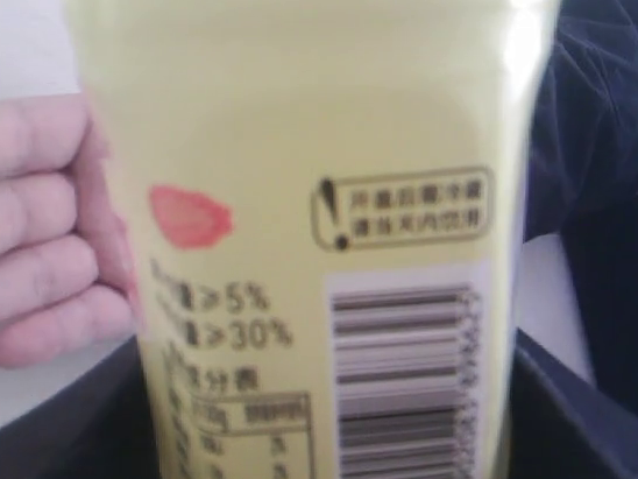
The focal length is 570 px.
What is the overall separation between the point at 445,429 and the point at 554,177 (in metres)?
0.309

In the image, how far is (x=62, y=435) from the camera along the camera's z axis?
7.3 centimetres

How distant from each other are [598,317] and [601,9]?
0.861 feet

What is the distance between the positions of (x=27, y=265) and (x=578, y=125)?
0.317 meters

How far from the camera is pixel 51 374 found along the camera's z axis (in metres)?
0.225

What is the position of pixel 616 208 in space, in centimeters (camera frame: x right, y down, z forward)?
(26.5, -2.8, 50.7)

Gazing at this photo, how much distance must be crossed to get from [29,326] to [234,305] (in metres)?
0.146

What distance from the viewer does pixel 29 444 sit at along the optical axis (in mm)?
71

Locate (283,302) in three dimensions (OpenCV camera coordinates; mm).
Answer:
(-4, 7, 63)

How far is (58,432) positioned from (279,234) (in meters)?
0.039

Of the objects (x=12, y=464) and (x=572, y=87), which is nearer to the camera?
(x=12, y=464)

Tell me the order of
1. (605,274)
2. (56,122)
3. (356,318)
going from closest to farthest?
1. (356,318)
2. (56,122)
3. (605,274)

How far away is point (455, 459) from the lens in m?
0.070

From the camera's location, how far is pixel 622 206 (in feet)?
1.665

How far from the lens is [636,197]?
51.1cm

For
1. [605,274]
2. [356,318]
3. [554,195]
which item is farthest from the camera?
[605,274]

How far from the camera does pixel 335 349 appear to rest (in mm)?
65

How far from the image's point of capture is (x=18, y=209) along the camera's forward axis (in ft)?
0.557

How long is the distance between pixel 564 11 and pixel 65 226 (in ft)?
1.334

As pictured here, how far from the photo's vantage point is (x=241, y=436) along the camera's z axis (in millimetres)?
69

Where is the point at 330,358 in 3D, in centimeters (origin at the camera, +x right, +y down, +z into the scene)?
(0.1, 1.3, 6.5)

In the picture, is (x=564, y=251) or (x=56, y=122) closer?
(x=56, y=122)
